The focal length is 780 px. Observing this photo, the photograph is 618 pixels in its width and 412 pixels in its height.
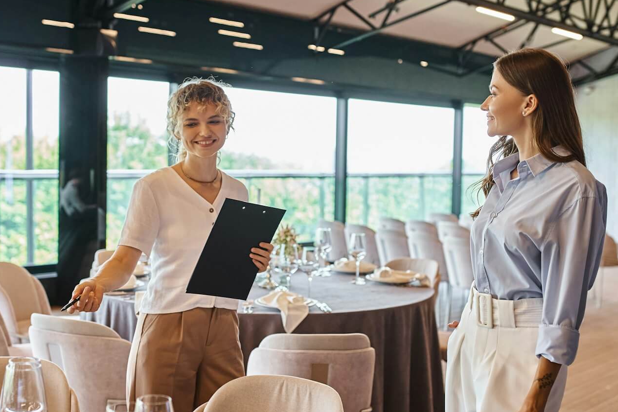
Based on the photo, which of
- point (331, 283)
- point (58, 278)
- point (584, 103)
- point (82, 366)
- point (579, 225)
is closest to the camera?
point (579, 225)

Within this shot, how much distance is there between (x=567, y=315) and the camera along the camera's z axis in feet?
6.50

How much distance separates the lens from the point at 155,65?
898 centimetres

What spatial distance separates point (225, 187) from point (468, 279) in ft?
17.2

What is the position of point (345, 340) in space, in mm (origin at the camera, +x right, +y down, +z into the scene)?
(147, 554, 3210)

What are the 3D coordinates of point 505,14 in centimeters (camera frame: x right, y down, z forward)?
(251, -245, 1013)

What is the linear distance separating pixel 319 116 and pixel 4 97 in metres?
4.93

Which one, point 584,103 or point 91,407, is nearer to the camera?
point 91,407

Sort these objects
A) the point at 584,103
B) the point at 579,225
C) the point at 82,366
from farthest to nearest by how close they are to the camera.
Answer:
the point at 584,103, the point at 82,366, the point at 579,225

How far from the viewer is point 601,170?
16348 mm

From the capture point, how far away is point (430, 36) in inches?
513

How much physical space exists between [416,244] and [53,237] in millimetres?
3982

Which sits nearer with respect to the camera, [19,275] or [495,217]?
[495,217]

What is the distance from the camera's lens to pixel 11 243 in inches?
320

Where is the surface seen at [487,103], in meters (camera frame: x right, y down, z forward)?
(0.50, -0.28, 2.19)

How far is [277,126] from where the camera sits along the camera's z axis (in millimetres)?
10872

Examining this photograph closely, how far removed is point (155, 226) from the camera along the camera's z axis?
2.60m

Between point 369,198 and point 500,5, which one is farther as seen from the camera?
point 369,198

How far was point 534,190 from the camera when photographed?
6.93 feet

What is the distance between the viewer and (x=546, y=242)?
2.04 metres

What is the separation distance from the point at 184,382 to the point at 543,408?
1170mm

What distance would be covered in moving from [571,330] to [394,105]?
11.3m

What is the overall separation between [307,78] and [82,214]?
4.03 meters
